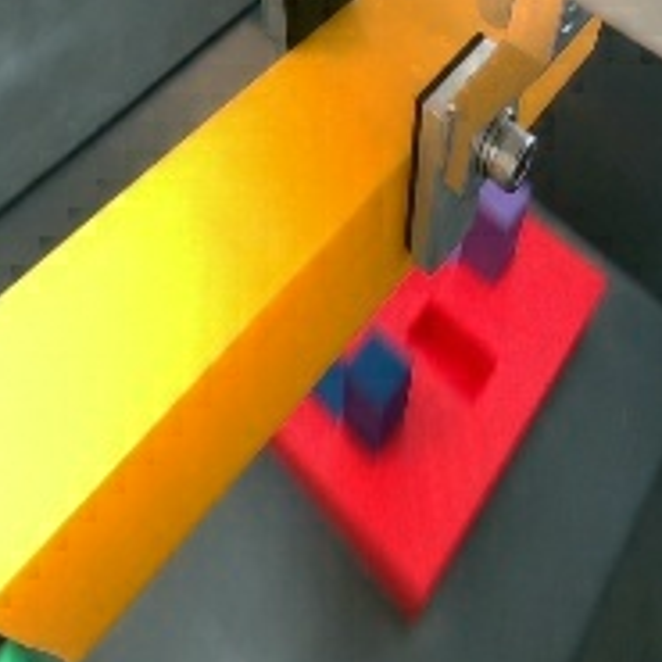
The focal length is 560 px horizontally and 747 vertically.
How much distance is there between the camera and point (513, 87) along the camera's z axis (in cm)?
11.5

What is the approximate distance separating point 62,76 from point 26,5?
0.055 m

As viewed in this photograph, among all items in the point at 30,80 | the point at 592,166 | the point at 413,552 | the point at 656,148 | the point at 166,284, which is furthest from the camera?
the point at 30,80

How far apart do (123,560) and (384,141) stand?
89mm

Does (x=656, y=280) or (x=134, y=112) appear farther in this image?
(x=134, y=112)

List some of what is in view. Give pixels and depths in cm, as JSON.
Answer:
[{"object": "large flat red square board", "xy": [499, 409], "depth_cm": 37.3}]

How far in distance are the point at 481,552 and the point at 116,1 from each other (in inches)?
20.26

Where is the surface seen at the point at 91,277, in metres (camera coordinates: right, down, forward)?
(-0.049, -0.008, 0.116)

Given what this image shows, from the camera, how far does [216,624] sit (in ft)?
1.244

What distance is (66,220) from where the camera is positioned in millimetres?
515

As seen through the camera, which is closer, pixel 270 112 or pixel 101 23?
pixel 270 112

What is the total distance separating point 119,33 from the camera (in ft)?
1.834

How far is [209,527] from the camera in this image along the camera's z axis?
15.89 inches

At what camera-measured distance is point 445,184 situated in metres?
0.127

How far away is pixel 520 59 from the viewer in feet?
0.383

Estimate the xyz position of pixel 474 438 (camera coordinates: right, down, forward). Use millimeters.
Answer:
(94, 53, 367)

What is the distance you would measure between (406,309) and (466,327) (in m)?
0.047

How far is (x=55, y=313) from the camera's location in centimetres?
11.3
